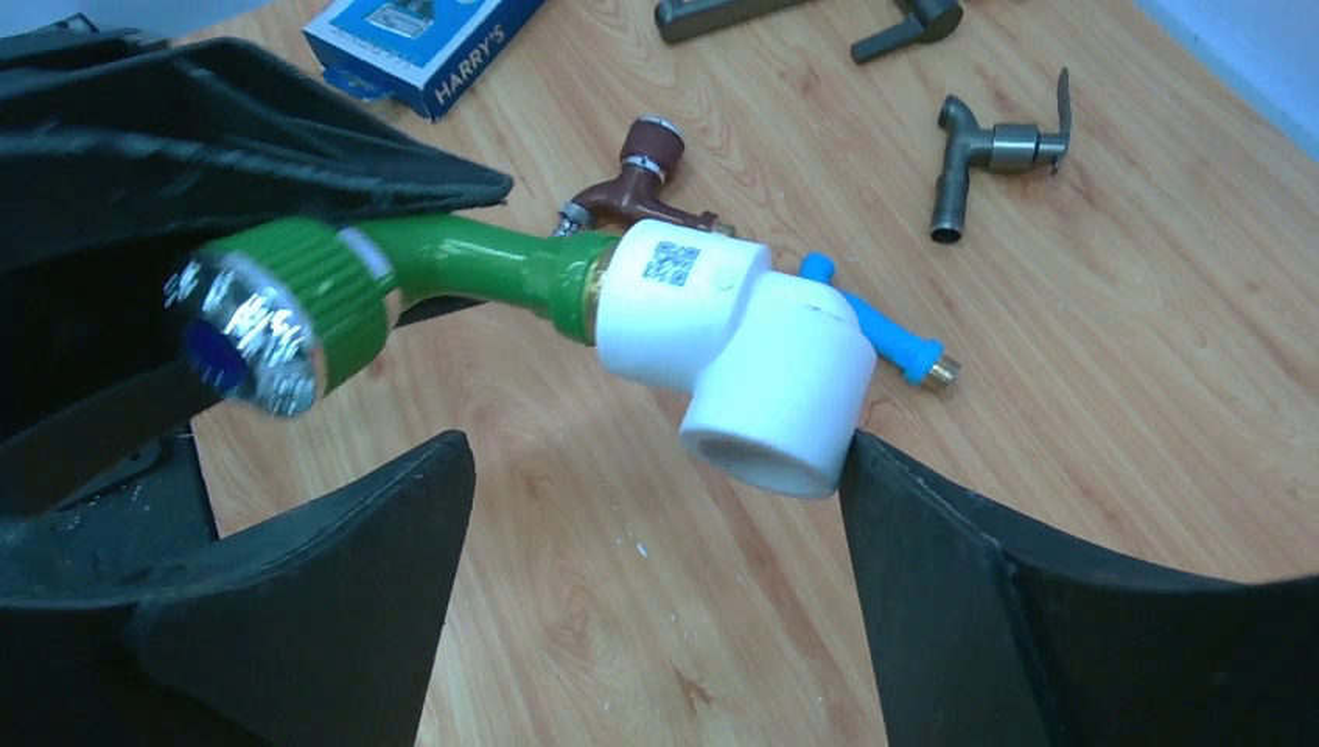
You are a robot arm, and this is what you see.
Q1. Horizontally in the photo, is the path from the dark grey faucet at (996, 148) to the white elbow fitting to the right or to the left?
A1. left

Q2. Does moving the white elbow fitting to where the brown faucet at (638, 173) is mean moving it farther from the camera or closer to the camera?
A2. farther

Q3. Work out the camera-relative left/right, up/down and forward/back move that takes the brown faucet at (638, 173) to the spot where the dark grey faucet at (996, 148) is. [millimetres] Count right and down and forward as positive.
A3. (+224, -15, -6)

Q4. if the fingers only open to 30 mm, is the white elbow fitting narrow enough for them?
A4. No.

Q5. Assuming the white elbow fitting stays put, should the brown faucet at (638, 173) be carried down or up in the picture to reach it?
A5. down

